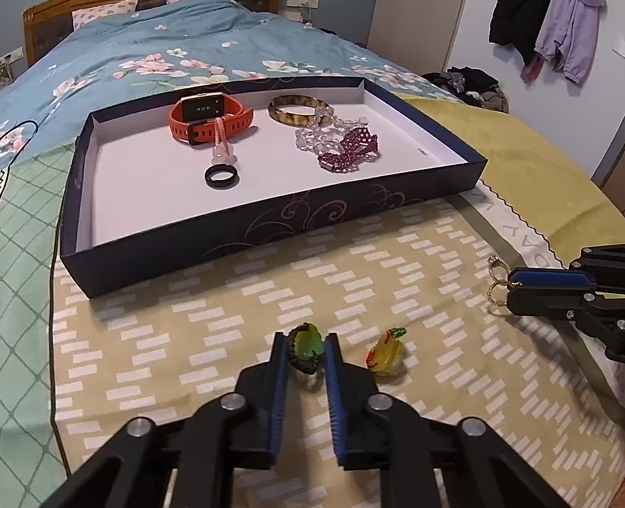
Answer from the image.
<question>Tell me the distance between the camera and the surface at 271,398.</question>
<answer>It's roughly 82 mm from the lens.</answer>
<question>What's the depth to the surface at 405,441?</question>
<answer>About 62 mm.</answer>
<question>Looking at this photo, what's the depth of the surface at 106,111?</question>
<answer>Estimated at 211 mm.</answer>
